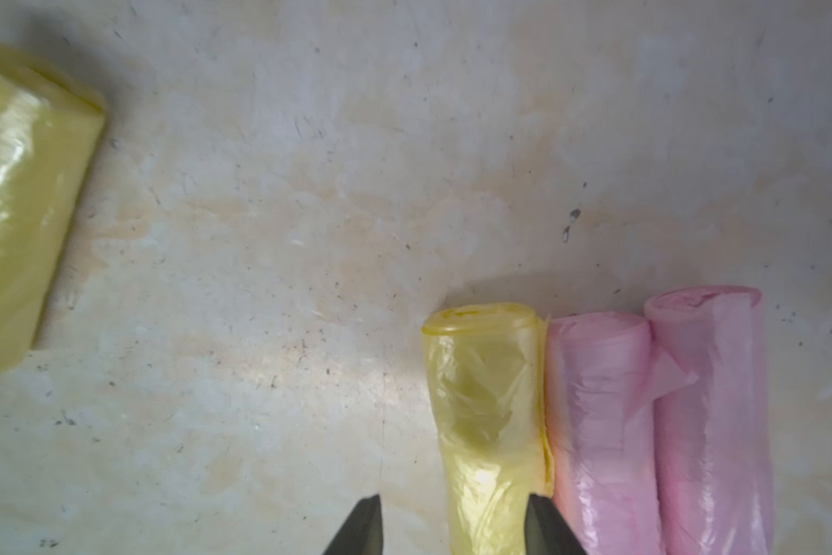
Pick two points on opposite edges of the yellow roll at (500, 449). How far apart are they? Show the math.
Real size ≈ 3.8 cm
Edges: (440, 453), (548, 446)
Size in the image = √((548 − 440)² + (453 − 446)²) = 108 px
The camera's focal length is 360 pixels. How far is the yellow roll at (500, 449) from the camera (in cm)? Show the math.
Depth = focal length × real size ÷ size in the image = 360 × 3.8 ÷ 108 = 12.7 cm
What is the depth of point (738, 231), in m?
0.132
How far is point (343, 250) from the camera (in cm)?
13.6
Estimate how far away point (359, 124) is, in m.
0.127
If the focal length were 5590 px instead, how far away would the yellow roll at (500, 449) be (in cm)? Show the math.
Depth = focal length × real size ÷ size in the image = 5590 × 3.8 ÷ 108 = 196.7 cm
